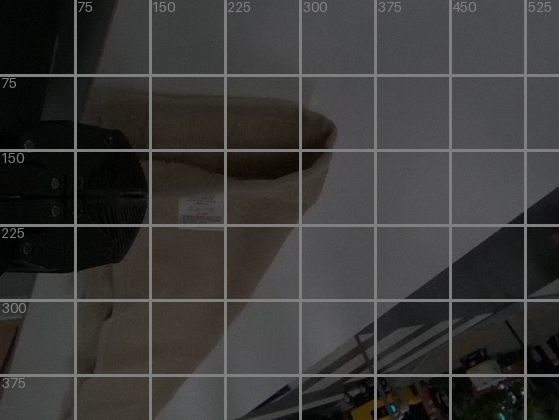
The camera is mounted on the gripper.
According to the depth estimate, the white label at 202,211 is 33 cm from the camera.
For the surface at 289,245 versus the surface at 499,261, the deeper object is the surface at 499,261.
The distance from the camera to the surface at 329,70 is 26 cm.
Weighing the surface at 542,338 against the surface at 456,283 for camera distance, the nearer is the surface at 456,283.
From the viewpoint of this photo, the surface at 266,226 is 37 cm away.
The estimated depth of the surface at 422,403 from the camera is 863 cm.
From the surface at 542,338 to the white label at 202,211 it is 1027 cm.
